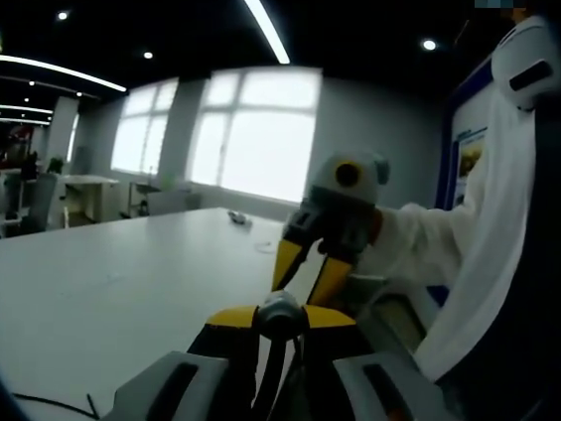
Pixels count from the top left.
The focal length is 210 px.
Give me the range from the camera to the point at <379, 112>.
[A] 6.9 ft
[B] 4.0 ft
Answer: [A] 6.9 ft
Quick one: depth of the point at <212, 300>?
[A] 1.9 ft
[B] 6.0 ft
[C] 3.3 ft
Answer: [A] 1.9 ft
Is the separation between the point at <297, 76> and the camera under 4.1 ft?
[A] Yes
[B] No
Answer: [B] No
